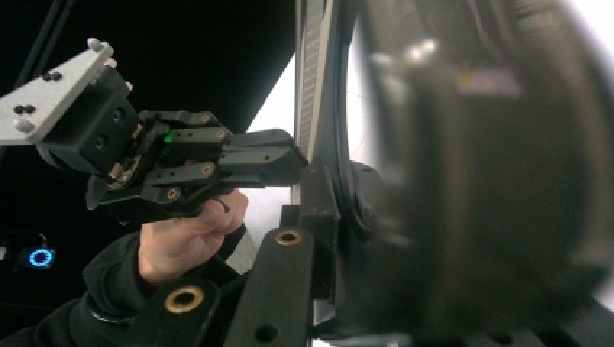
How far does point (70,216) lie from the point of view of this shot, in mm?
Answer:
976 mm or so.
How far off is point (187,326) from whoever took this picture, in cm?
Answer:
Around 4.9 cm.
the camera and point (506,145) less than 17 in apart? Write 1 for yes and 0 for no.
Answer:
1
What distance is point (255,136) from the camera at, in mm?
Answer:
172 mm.
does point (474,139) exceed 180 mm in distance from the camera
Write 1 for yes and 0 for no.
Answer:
1
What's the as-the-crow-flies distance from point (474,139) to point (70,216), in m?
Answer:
Best guess: 1.150 m.
